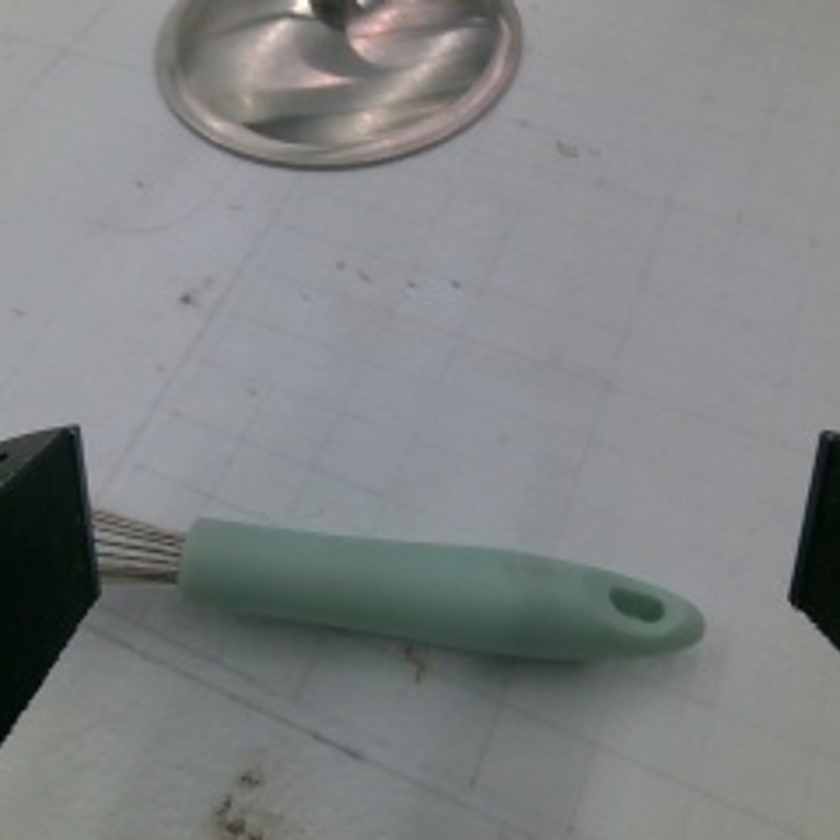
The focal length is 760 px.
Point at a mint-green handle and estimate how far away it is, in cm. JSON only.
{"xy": [474, 600], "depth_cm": 17.8}
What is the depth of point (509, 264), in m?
0.252
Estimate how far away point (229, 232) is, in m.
0.265
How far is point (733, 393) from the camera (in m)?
0.224
